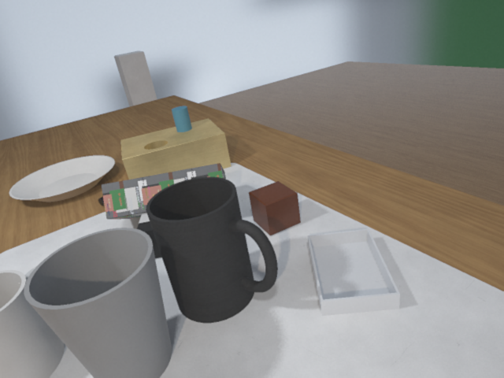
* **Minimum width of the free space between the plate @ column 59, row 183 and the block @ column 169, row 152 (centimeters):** 2.3
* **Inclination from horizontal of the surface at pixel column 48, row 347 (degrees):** 90
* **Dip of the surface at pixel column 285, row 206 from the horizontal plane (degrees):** 90
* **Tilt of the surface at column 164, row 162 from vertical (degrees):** 0
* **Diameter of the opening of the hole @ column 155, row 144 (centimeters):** 4.0
